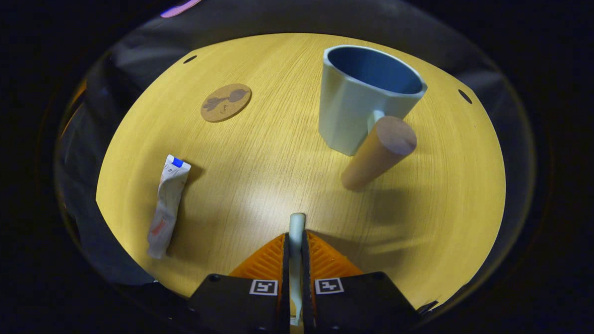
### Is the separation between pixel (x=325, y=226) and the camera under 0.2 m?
Yes.

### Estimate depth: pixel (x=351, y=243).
0.134 m.

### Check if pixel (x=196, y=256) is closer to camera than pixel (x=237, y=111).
Yes.

